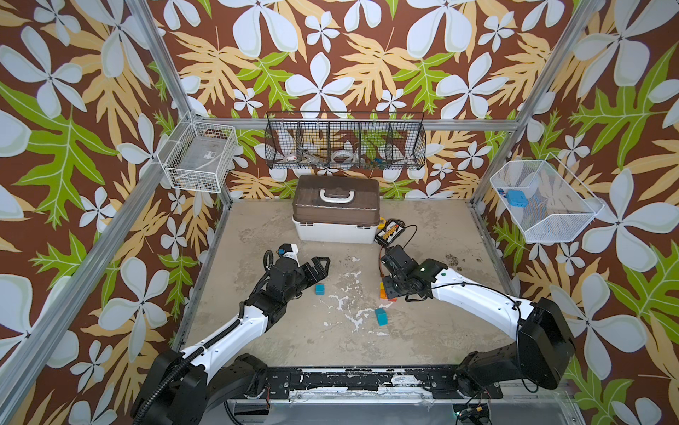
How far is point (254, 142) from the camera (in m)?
1.026
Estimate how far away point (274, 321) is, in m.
0.613
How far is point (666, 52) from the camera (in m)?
0.530
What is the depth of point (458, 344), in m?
0.832
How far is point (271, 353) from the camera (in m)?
0.813
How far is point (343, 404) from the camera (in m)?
0.736
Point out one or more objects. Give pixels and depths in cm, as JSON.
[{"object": "black wire basket", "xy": [299, 139], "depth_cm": 98.0}, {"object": "black base rail", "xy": [412, 383], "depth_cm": 76.6}, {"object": "teal rectangular block", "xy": [381, 316], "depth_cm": 88.3}, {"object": "white box with brown lid", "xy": [325, 208], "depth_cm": 90.8}, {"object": "blue device in basket", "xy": [516, 198], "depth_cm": 87.4}]
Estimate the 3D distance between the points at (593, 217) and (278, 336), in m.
0.958
